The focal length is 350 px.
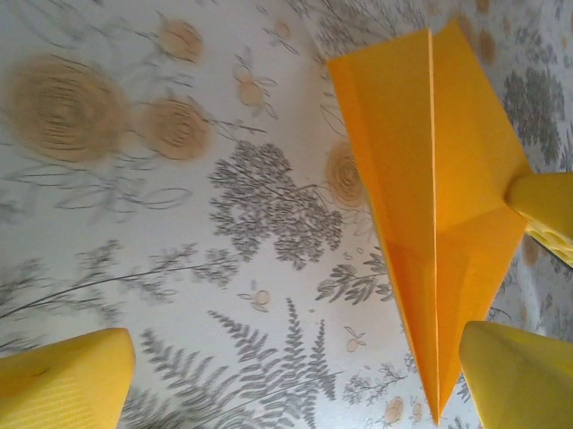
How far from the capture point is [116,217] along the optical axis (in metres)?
0.139

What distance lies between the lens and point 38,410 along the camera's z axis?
0.203 feet

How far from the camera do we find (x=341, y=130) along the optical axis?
0.208 metres

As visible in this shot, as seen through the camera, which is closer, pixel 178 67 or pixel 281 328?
pixel 178 67

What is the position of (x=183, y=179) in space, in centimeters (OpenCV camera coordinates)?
(-4.7, -1.6, 15.5)

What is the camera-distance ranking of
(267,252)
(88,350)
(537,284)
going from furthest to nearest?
1. (537,284)
2. (267,252)
3. (88,350)

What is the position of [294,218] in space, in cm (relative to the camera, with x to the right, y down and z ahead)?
(0.2, 0.2, 18.9)

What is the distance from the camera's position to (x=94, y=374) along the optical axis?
0.256 ft

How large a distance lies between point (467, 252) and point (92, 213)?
16.3 centimetres

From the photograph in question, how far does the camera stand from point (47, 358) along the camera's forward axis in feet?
0.242

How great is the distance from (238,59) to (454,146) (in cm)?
11.5

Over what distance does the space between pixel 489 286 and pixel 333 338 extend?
0.293ft

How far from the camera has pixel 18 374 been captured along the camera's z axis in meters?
0.072

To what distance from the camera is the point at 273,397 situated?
0.180 m

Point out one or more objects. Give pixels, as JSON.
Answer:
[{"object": "paper plane", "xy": [430, 206]}]

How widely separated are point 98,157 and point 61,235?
0.033 metres

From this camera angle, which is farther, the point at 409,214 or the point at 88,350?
the point at 409,214

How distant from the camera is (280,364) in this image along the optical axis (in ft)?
0.600
